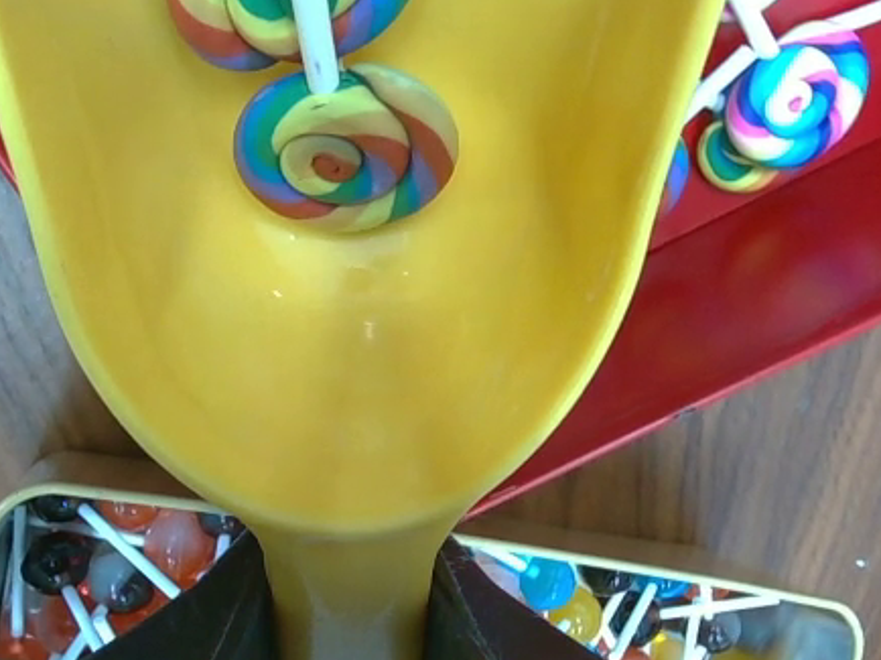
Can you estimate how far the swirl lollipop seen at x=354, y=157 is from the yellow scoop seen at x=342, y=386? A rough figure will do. 3 cm
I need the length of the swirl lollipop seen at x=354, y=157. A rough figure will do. 3 cm
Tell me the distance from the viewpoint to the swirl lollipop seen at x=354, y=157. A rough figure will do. 10 cm
